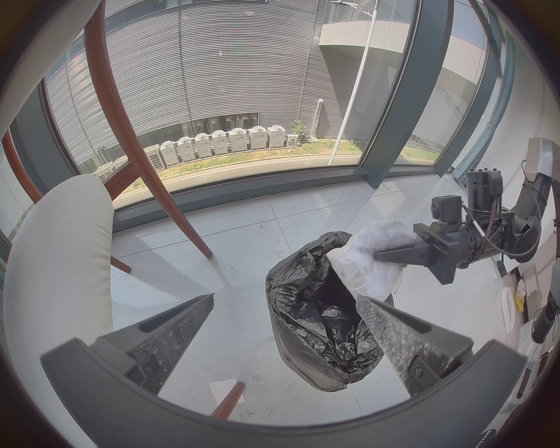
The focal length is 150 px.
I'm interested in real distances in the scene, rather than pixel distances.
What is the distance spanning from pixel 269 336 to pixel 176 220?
391mm

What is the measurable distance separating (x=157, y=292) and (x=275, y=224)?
50.0 cm

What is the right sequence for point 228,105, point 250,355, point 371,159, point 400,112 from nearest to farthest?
point 250,355 < point 228,105 < point 400,112 < point 371,159

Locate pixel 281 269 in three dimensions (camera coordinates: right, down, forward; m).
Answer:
(0.003, 0.080, 0.260)

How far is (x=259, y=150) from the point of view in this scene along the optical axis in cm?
60.8

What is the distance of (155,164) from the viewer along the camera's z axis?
0.46 meters

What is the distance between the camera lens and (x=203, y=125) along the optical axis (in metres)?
0.44

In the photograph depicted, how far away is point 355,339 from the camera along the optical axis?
0.632 ft

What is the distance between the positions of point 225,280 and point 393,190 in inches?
43.43

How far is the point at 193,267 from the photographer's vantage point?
1.521ft

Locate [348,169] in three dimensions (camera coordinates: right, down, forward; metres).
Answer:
(0.411, -0.329, 0.830)

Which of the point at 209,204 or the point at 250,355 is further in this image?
the point at 209,204

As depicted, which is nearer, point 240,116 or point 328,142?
point 240,116

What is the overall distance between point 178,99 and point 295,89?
40.5cm

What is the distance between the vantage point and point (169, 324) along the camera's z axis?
0.167 feet

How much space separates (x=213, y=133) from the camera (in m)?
0.48

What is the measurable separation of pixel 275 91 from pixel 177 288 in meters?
0.75

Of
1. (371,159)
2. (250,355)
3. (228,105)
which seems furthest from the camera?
(371,159)

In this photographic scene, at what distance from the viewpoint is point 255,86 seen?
1.300ft

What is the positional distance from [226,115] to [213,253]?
0.49 meters

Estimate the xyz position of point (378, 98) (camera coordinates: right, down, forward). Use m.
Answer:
(0.488, -0.618, 0.526)

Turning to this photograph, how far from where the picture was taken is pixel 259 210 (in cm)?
63.2

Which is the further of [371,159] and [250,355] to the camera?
[371,159]
